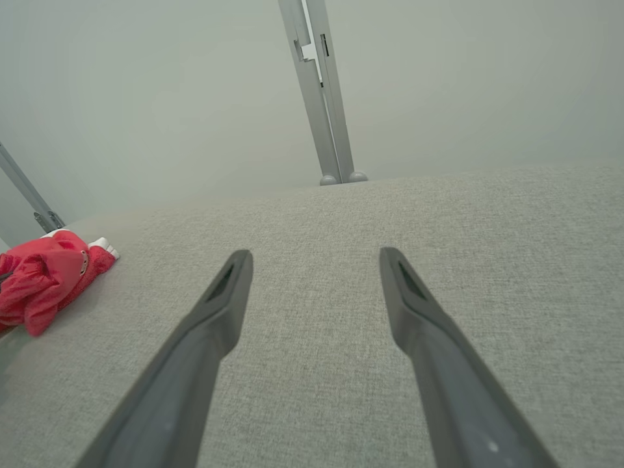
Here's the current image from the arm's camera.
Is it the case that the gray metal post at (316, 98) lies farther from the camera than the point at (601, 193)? Yes
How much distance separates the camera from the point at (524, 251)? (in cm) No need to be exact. 21 centimeters
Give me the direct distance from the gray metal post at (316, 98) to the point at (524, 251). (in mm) 503 millimeters
